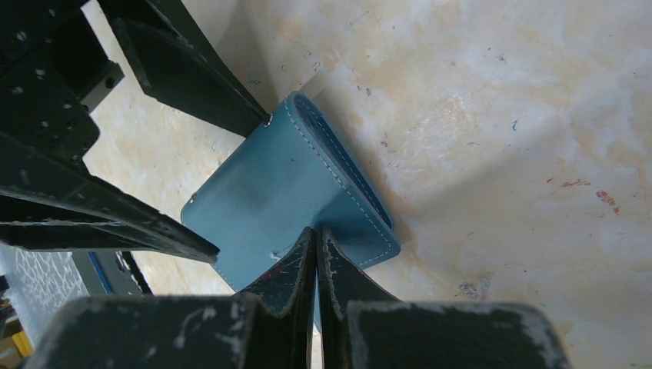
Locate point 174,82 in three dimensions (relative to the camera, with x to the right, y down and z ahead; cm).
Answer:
(-7.0, -4.8, 15.3)

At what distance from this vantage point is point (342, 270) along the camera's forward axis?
0.093 metres

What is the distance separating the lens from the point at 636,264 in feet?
0.327

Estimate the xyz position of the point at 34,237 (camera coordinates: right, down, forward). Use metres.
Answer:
(-0.117, 0.020, 0.131)

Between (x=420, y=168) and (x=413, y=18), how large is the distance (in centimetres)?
5.5

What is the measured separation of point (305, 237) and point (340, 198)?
0.074 ft

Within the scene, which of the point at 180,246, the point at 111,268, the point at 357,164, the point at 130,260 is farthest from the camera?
the point at 111,268

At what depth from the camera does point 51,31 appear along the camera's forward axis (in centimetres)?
12.0

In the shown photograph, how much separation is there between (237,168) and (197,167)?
0.244 ft

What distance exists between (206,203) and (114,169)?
0.171m

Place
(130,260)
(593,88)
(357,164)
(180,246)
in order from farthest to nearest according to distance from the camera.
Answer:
1. (130,260)
2. (357,164)
3. (180,246)
4. (593,88)

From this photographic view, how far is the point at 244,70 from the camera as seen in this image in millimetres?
172

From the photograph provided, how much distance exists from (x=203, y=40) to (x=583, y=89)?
0.450 ft

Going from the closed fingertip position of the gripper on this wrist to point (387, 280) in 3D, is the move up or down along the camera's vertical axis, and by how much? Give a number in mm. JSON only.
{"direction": "down", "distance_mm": 23}

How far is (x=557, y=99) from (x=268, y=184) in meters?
0.112

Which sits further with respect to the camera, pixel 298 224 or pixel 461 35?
pixel 298 224

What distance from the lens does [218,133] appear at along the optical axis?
0.196 m

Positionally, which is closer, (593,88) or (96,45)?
(593,88)

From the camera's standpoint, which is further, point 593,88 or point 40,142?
point 40,142

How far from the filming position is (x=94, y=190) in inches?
4.13

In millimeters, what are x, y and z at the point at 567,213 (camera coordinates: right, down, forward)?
(78, 9, 107)

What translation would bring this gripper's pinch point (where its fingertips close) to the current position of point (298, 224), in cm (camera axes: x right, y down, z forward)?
(-0.9, -0.4, 0.3)

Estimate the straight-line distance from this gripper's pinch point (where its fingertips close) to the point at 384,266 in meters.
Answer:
0.034

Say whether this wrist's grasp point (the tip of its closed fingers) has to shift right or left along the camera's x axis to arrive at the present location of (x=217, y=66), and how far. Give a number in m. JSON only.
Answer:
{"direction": "left", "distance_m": 0.042}

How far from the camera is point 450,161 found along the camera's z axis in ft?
0.407

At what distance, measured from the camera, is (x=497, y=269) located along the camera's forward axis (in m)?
0.123

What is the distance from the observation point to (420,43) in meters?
0.120
